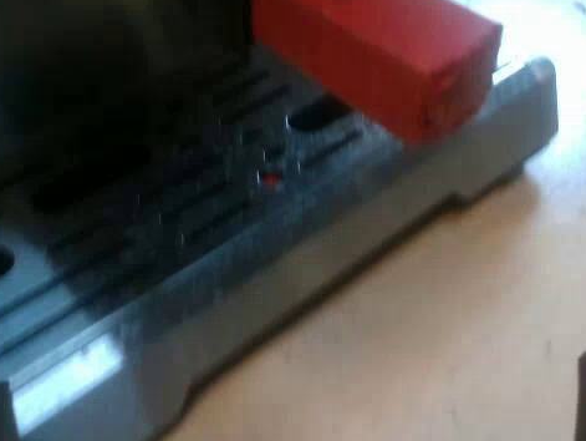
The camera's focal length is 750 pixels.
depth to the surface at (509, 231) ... 36 cm.
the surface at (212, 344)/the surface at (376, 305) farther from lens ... The surface at (376, 305).
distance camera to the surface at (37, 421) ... 23 cm.
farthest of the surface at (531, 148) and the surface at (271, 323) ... The surface at (531, 148).
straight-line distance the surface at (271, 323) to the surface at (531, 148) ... 17 cm.
